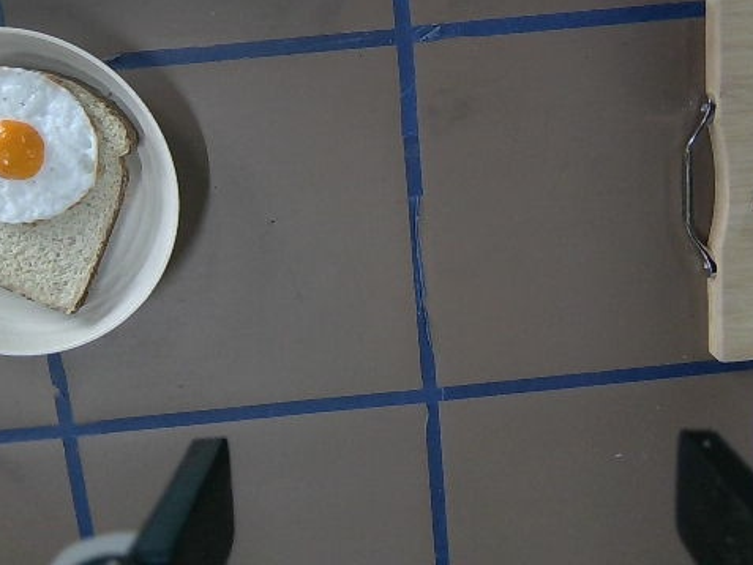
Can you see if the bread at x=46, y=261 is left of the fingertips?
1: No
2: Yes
2
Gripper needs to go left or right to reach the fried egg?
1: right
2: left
2
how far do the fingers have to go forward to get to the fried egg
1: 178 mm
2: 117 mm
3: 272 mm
3
